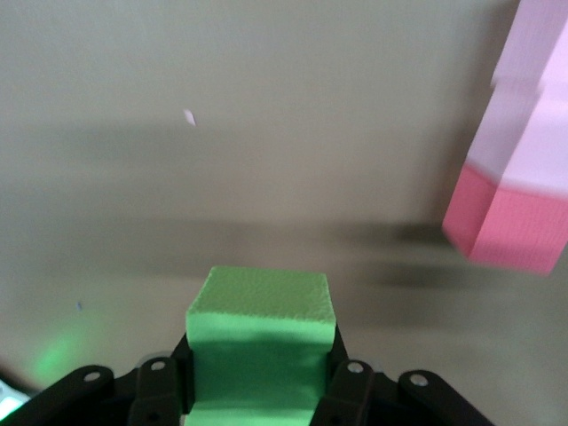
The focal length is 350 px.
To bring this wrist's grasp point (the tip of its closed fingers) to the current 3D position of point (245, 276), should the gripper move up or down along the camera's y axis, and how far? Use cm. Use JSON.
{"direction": "up", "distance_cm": 3.4}

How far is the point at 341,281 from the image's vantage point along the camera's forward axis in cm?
33.5

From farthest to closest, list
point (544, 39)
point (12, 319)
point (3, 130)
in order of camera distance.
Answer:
1. point (12, 319)
2. point (3, 130)
3. point (544, 39)

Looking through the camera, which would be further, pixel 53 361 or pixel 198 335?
pixel 53 361

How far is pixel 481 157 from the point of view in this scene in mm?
251

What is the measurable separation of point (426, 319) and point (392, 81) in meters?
0.23

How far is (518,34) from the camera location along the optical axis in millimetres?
226

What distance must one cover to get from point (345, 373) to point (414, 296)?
0.25 m

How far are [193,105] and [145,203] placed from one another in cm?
10.5

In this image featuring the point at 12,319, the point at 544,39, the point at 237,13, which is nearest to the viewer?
the point at 544,39

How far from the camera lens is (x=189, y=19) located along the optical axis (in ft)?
0.83

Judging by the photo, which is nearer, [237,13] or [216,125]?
[237,13]

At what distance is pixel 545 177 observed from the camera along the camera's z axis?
0.717 feet

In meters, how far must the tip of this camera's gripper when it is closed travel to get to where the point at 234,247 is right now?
0.17

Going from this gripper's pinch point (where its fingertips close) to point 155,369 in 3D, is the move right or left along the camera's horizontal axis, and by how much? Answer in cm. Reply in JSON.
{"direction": "left", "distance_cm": 3.3}

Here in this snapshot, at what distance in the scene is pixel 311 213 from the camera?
1.009 feet

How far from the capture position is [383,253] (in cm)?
31.8

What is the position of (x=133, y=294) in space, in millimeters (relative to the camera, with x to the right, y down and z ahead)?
(-164, 83, 366)

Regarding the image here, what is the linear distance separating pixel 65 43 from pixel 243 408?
29.5 cm

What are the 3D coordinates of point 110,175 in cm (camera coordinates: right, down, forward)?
(-16.0, -3.8, 31.0)

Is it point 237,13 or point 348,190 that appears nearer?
point 237,13

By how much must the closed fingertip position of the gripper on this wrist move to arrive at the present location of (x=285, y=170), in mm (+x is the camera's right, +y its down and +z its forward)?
(9, -101, 129)

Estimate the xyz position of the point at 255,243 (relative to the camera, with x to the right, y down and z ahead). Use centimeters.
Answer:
(-3.0, 2.5, 32.6)

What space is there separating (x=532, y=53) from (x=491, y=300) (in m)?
0.22

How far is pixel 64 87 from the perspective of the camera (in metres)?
0.28

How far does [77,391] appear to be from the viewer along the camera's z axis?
9.9 centimetres
